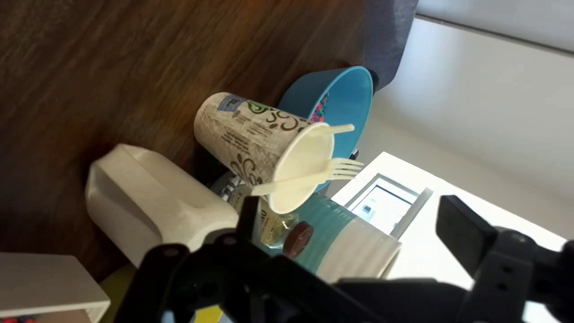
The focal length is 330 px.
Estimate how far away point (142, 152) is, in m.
0.275
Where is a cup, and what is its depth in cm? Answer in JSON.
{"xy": [256, 137], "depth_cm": 27.0}
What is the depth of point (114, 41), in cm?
22.8
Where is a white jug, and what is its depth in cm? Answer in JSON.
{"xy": [152, 207], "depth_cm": 21.6}
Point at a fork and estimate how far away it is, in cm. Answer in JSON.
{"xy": [341, 169], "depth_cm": 34.7}
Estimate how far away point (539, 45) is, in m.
1.366
